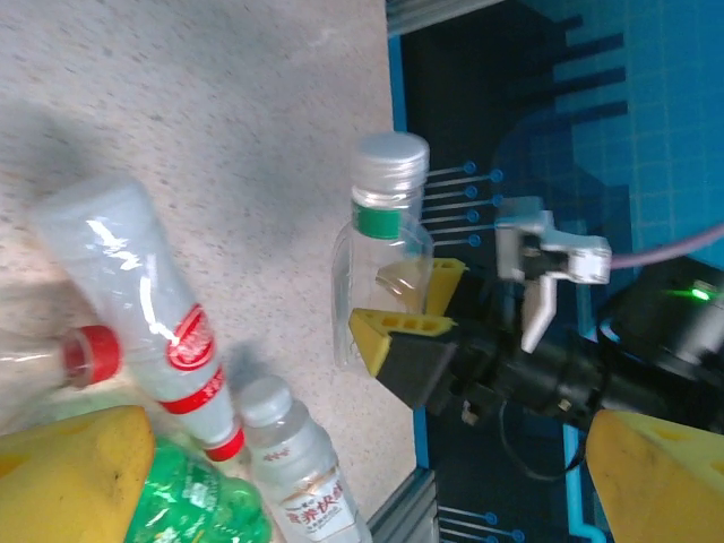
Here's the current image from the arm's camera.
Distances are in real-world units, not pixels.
### The spot at (x=593, y=261) from the spot at (x=629, y=125), distance?
44.7 centimeters

### What distance separates the spot at (x=561, y=164) from the spot at (x=689, y=419)?
42.9 centimeters

### closest to cam between the spot at (x=295, y=327) and the spot at (x=563, y=510)?
the spot at (x=295, y=327)

### The spot at (x=561, y=164) vs the spot at (x=593, y=261): is the first one farther from the camera? (Y/N)
Y

### Work out how far the spot at (x=629, y=125) is from the camera's viewpoint.
55.9 centimeters

